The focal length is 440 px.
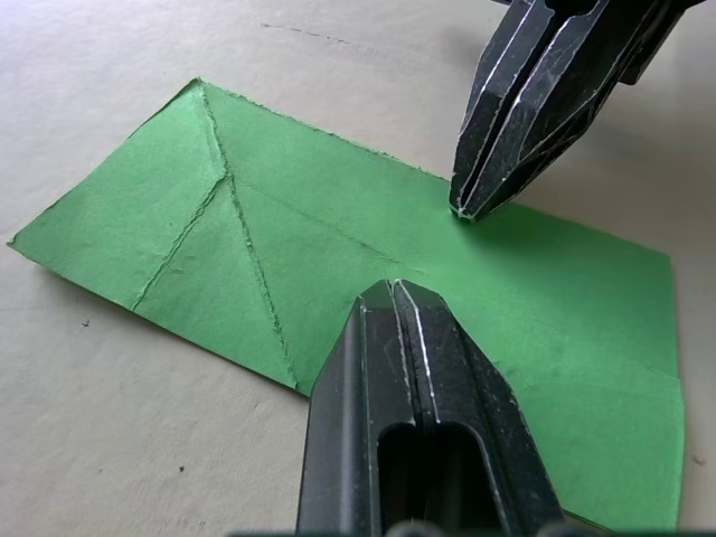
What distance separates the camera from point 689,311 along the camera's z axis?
0.379 feet

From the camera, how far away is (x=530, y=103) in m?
0.10

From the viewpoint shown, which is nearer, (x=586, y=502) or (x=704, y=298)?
(x=586, y=502)

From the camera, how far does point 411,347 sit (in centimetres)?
6.9

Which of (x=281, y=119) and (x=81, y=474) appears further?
(x=281, y=119)

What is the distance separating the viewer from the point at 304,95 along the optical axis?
0.14 meters

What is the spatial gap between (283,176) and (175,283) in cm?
4.0

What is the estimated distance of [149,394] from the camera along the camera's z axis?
0.09m

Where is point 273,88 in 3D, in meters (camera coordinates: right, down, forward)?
(-0.028, -0.058, 0.143)

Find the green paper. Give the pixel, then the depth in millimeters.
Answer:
(337, 247), 108 millimeters

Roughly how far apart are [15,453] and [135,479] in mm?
24

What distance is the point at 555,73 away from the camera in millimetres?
99

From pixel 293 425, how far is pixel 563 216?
0.305 ft

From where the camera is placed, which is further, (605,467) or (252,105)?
(252,105)

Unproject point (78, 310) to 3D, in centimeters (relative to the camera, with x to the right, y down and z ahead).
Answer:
(-6.3, 1.0, 9.8)

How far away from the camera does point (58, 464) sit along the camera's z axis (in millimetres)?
84

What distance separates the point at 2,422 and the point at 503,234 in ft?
0.40

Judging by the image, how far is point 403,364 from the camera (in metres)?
0.07
